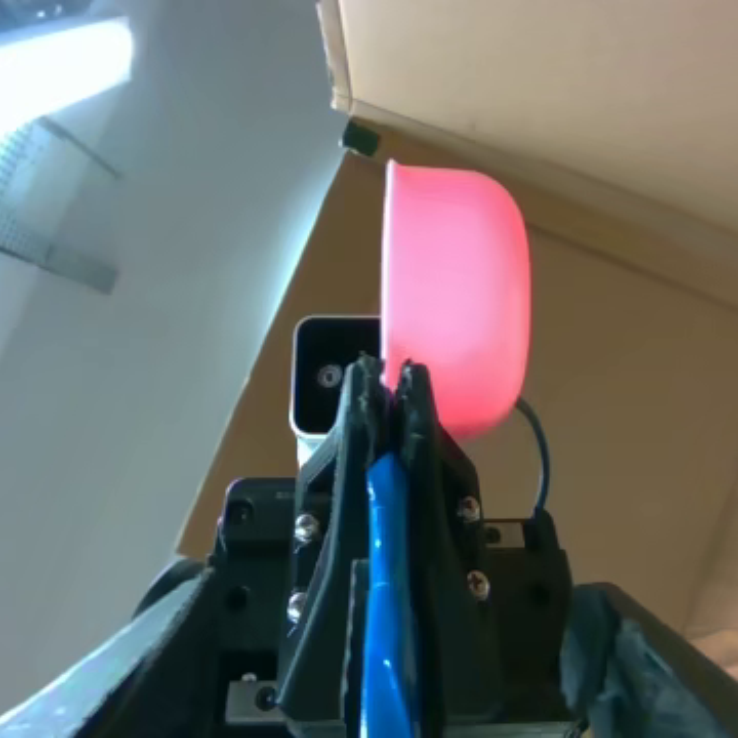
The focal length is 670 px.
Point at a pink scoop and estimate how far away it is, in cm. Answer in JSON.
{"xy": [454, 222], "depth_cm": 15.2}
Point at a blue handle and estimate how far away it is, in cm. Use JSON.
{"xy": [390, 689], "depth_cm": 9.1}
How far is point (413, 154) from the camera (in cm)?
106.3
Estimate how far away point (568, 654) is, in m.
0.164
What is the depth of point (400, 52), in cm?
91.0
